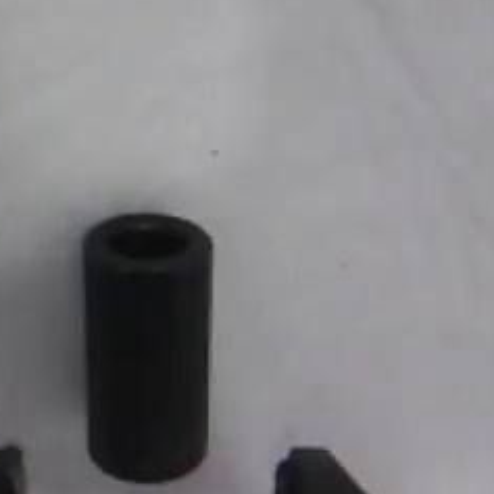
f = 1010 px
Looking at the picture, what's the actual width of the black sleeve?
0.018 meters
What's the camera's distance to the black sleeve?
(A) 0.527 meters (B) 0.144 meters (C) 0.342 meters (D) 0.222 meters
(B)
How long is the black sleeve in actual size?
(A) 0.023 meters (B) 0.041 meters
(B)
